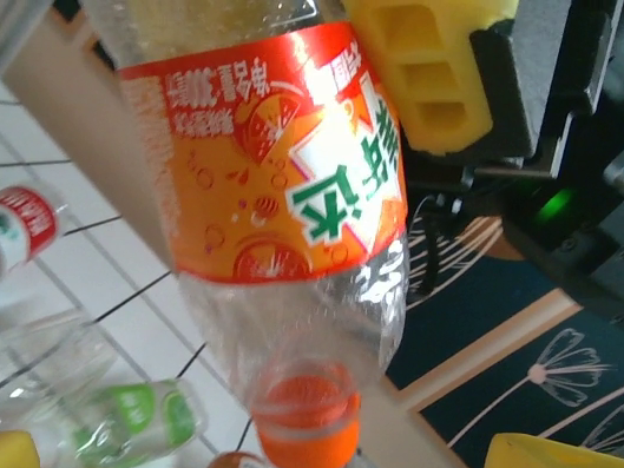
Before I do anything, I need to know how wide the orange-and-yellow label at pixel (269,134) is. I need it in metres. Digits only.
0.050

How much distance separates the camera from the orange-and-yellow label at pixel (269,134) in metres? Digits only.
0.076

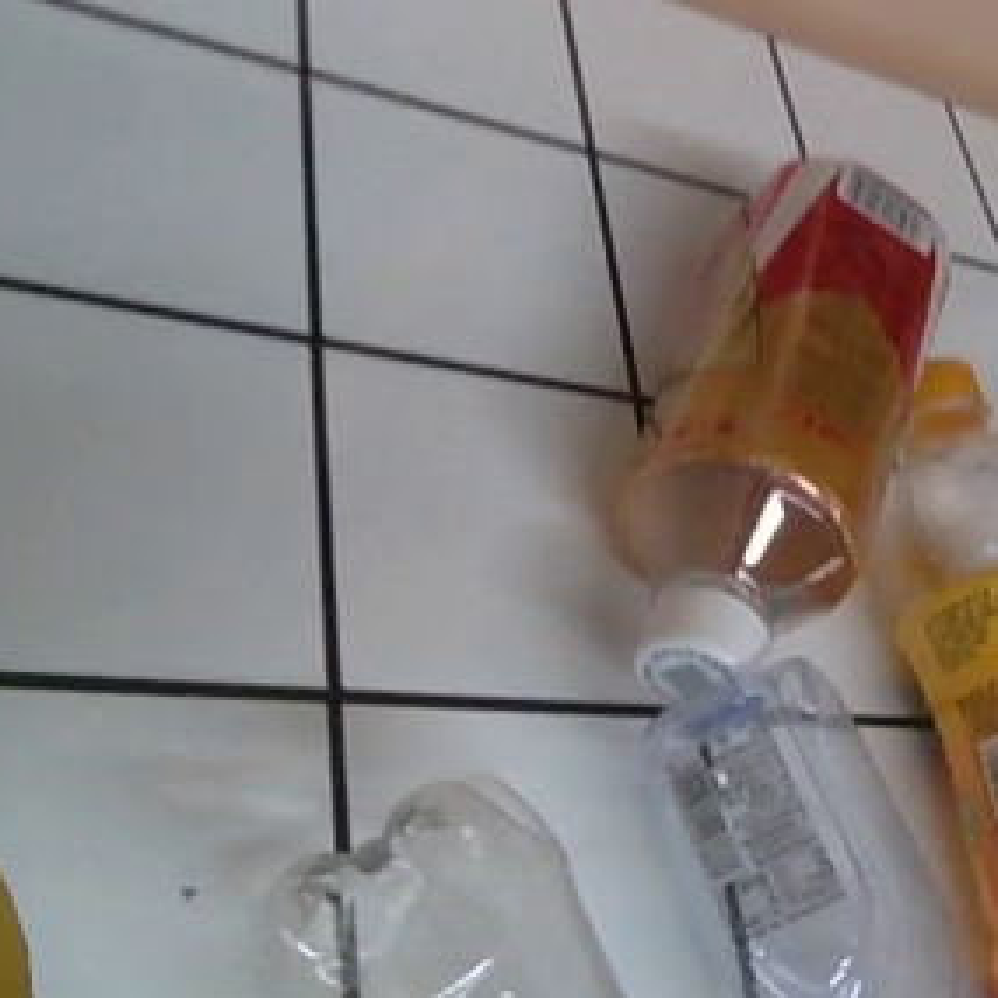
Before I do anything, I need to know how wide the bottle at pixel (754,488) is. I need it in metres. Digits only.
0.063

How much distance separates the camera from the bottle at pixel (754,488) in metres? Digits only.
0.344

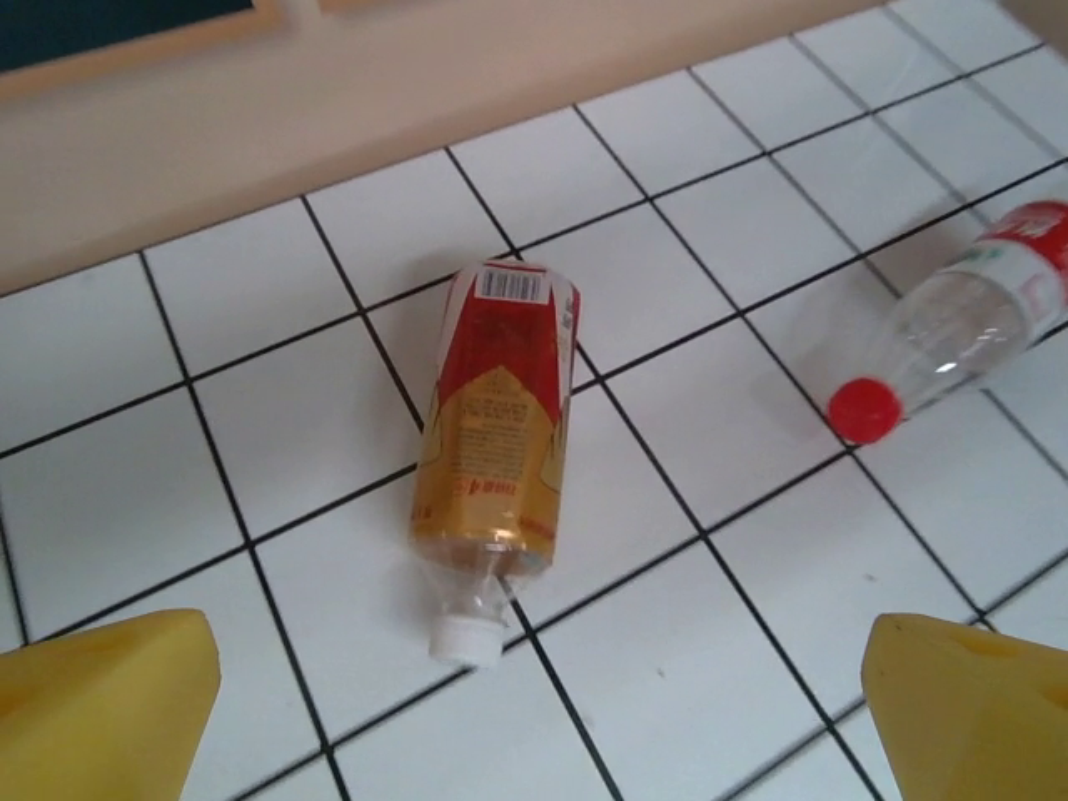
How much distance separates the camera from the bottle at pixel (494,434) in metres? Digits only.
0.280

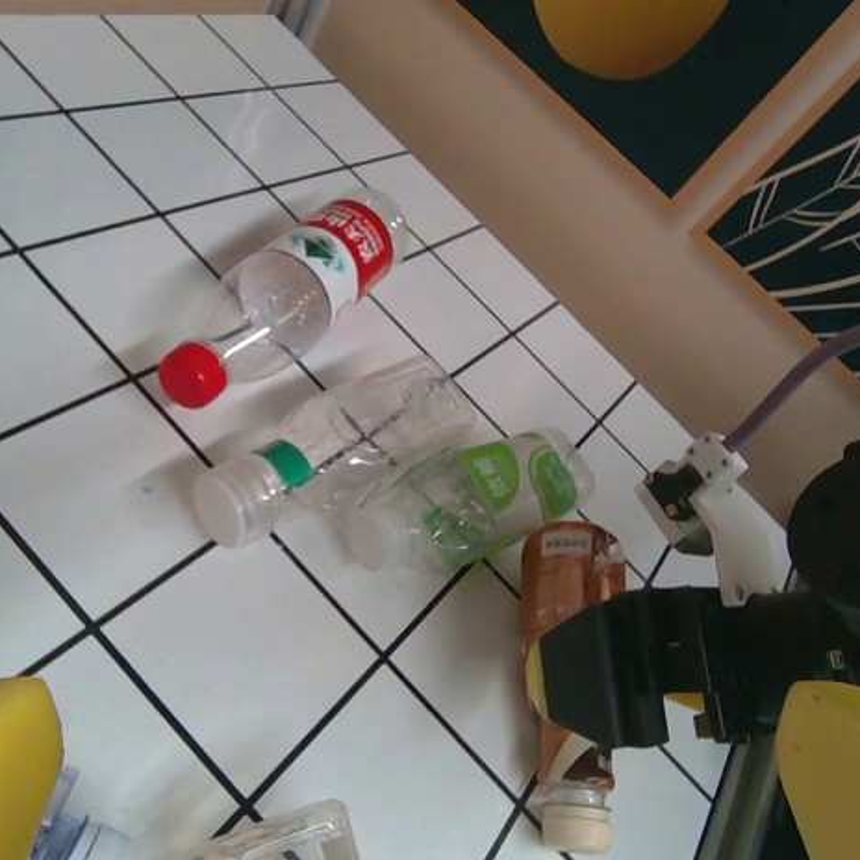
How much distance separates the camera from the bottle at pixel (282,297) in metres? Digits only.
0.421

